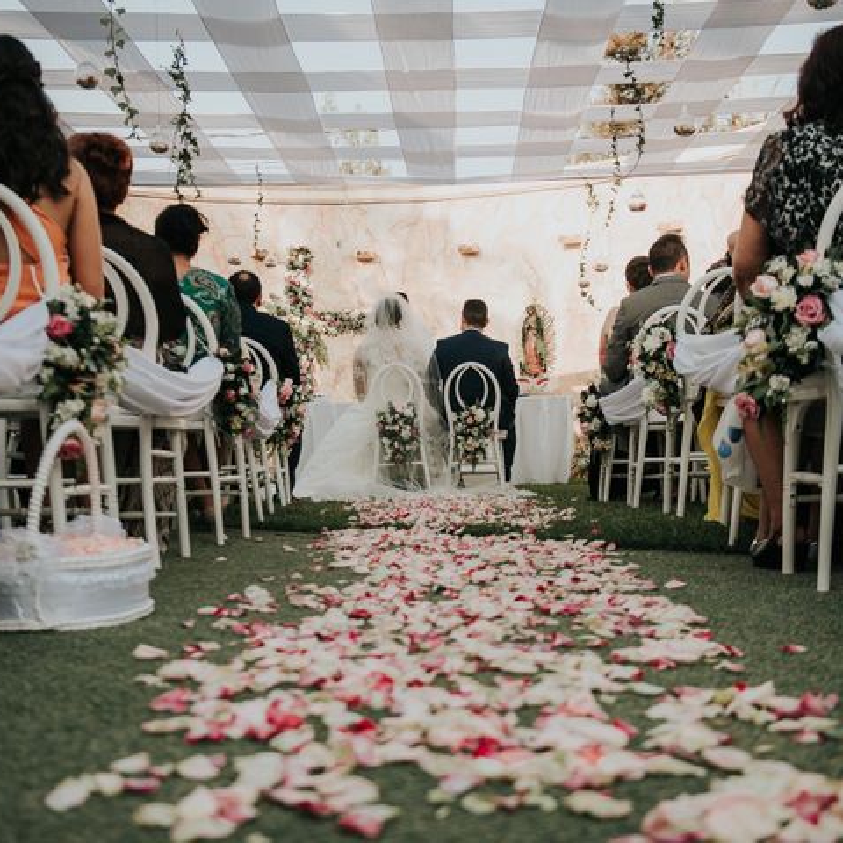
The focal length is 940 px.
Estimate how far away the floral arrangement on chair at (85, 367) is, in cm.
204.1
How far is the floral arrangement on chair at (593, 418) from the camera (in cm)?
535.5
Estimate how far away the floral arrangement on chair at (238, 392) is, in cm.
359.8
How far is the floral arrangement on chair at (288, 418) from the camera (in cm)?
508.2
